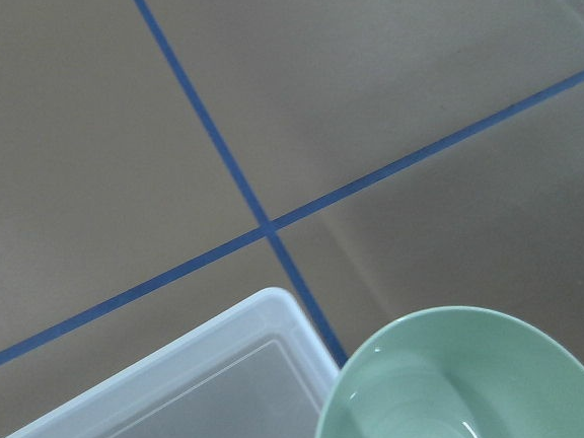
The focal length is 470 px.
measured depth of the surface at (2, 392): 34.7 centimeters
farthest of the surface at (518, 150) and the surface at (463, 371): the surface at (518, 150)
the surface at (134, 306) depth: 37.3 centimeters
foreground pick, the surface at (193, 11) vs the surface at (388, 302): the surface at (388, 302)
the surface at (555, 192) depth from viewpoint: 42.0 centimeters
